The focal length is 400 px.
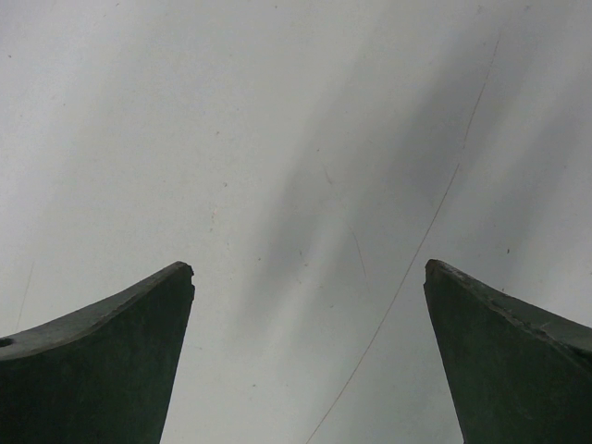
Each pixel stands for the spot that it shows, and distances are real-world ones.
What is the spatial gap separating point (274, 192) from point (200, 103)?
9.3cm

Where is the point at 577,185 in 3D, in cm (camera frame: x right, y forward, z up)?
(13.7, 18.8, 1.8)

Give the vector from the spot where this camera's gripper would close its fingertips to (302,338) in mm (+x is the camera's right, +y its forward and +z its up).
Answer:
(-1, 81, -49)

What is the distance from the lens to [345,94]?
244 millimetres

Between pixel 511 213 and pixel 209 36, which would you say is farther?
pixel 209 36

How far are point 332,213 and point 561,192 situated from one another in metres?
0.118

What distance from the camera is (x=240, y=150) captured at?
0.267 m

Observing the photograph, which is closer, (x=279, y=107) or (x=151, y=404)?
(x=151, y=404)

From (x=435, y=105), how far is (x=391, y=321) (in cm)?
12.2

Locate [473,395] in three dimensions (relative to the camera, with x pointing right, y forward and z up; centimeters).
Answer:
(4.8, 10.6, -4.7)

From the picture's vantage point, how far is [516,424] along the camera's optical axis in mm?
83

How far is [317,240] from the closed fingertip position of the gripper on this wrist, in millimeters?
87

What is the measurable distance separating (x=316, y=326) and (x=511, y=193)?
127 millimetres

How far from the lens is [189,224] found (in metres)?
0.274

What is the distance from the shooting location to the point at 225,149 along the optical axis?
0.272 meters

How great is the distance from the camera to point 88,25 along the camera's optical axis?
0.349 metres

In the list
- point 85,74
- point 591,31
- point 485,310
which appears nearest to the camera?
point 485,310

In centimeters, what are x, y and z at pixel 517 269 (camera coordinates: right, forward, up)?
(11.0, 19.2, -2.4)

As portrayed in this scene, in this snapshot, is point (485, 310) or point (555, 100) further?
point (555, 100)

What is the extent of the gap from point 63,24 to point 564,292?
0.437 metres

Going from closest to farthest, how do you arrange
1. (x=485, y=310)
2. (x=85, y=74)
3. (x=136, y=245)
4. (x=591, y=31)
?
(x=485, y=310) → (x=591, y=31) → (x=136, y=245) → (x=85, y=74)

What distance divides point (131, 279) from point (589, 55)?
307mm

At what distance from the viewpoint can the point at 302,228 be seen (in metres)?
0.241

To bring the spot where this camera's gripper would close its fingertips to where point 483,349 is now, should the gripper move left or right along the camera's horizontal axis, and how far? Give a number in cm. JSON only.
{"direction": "right", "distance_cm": 4.3}

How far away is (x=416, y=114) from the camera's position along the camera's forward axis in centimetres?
22.5

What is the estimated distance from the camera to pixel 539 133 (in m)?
0.198

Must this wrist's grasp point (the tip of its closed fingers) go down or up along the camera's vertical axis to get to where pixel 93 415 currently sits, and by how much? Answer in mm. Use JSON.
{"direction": "down", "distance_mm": 22}
